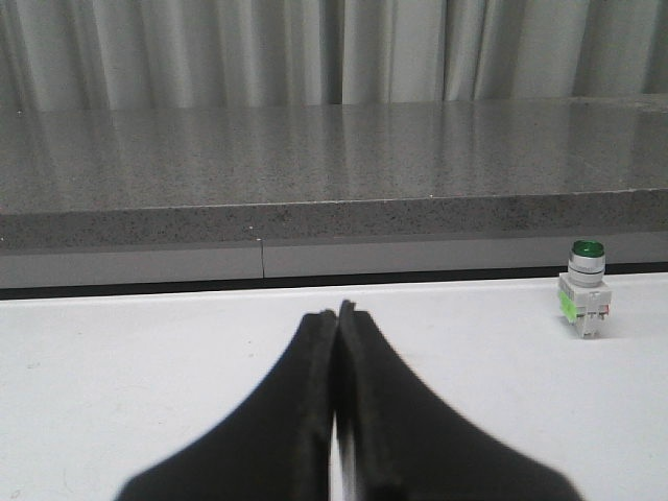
- Depth comparison between the point at (443, 28) and the point at (167, 281): which is farther?
- In terms of distance to the camera, between the point at (443, 28) and the point at (167, 281) the larger belongs to the point at (443, 28).
- Does the point at (624, 170) lie farther from the camera than the point at (240, 34)? Return a boolean.
- false
- Would you say the point at (519, 75) sits under 200 cm away from the camera? Return a boolean.
- true
